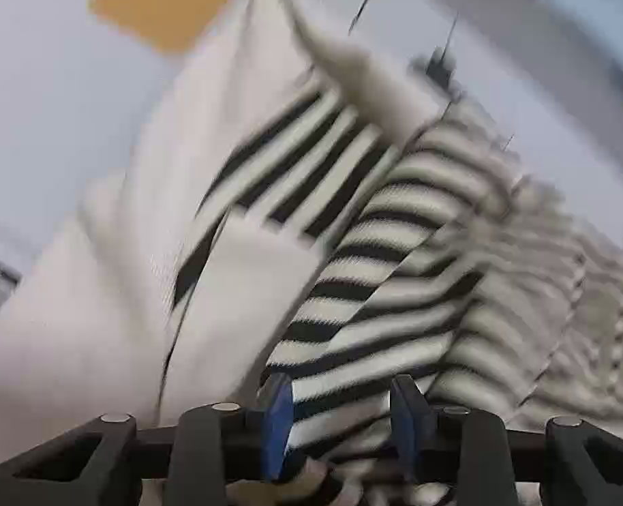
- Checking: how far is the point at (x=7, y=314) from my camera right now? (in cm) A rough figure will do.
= 16
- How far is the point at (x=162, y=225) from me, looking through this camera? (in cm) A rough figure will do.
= 18
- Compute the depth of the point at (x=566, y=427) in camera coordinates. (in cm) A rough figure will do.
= 9
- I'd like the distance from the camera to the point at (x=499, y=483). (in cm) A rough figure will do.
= 7
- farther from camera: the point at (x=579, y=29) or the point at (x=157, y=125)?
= point at (x=579, y=29)
